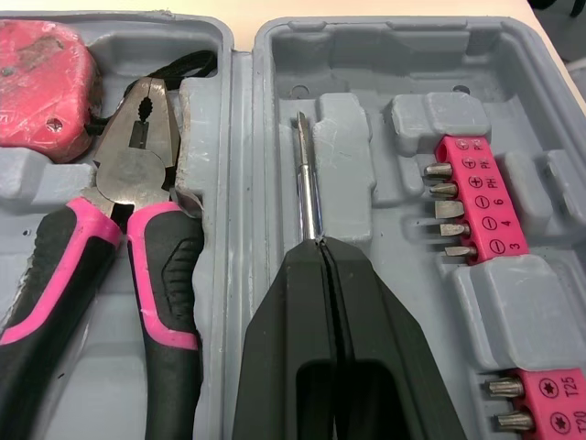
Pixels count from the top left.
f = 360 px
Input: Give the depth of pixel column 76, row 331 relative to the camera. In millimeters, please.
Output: 104 mm
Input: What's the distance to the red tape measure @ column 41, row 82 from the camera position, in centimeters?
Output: 13.2 cm
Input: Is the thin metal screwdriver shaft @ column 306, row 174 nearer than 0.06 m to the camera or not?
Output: no
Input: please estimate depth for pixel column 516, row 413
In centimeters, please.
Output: 9.3 cm
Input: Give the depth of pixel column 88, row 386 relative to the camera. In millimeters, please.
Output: 98 mm
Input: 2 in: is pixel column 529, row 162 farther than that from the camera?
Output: yes
